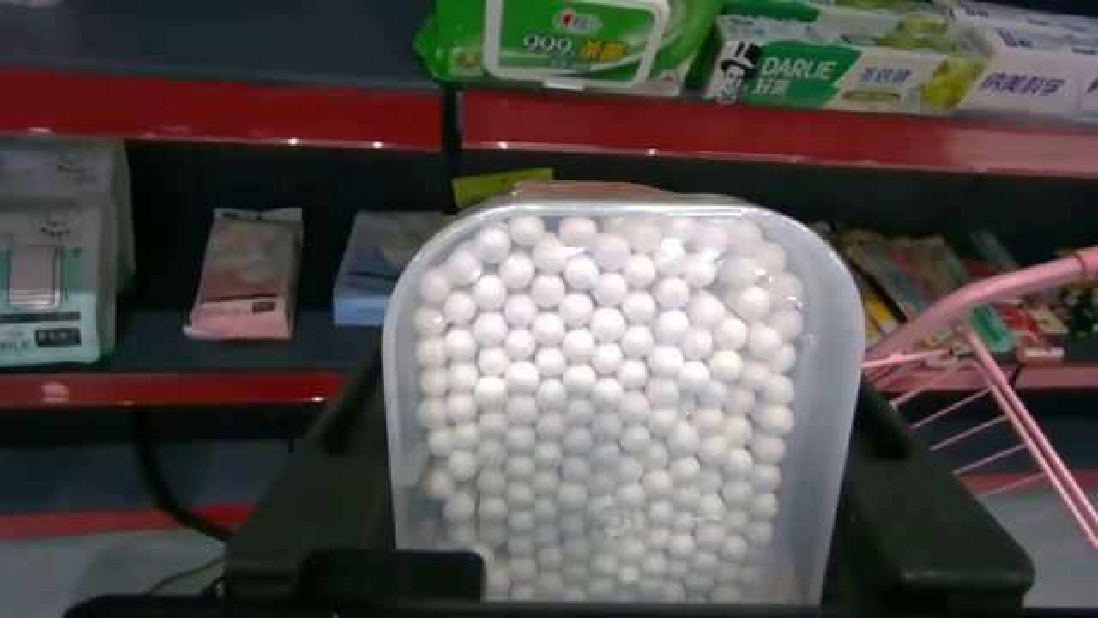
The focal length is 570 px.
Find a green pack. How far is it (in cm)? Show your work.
Location: (561, 43)
Edges: (416, 48), (699, 48)
Size in the image = 699 - 416 = 283 px
Actual size ~ 20.4 cm
Depth = focal length * actual size / size in the image = 570 * 20.4 / 283 = 41.1 cm
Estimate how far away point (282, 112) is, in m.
0.41
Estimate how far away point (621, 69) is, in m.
0.39
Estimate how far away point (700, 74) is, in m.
0.43
